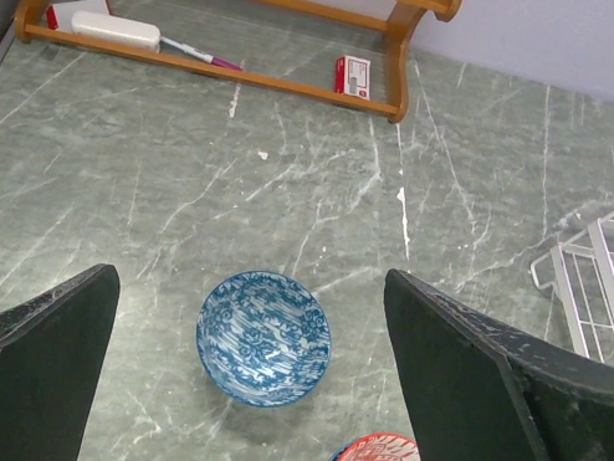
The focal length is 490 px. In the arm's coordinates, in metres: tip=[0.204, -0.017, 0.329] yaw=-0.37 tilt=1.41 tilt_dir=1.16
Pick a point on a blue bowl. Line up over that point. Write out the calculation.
Blue bowl: at (261, 326)
Where the gripper would land: (172, 422)
Gap right in the picture ≈ 0.076 m
Gap up in the picture ≈ 0.089 m
Picture right, in the arm's axes = (cos(yaw), sin(yaw)) = (cos(-0.37), sin(-0.37)) = (0.932, -0.362)
Picture up, in the arm's axes = (-sin(yaw), cos(yaw)) = (0.362, 0.932)
Move = gap right × picture right + gap up × picture up = 0.076 × (0.932, -0.362) + 0.089 × (0.362, 0.932) = (0.103, 0.055) m
Target = tip + move = (0.204, -0.017) + (0.103, 0.055) = (0.307, 0.038) m
Distance to move = √(0.103² + 0.055²) = 0.117 m
Lined up to begin with (within 0.02 m)? 0.117 ≥ 0.02, so no
